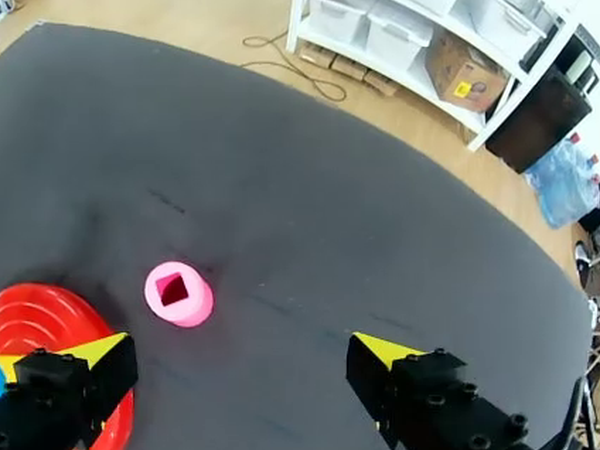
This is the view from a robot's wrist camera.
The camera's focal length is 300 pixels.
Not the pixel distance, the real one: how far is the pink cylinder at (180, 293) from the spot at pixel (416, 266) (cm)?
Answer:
19.2cm
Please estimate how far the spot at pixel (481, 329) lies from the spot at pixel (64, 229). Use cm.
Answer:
39.7cm
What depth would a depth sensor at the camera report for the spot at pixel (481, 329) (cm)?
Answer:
23.6cm
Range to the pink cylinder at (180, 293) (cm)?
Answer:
17.2cm
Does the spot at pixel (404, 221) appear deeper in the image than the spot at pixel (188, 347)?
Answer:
Yes
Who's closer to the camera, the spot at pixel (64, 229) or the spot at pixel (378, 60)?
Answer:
The spot at pixel (64, 229)
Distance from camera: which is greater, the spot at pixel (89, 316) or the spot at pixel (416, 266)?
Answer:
The spot at pixel (416, 266)
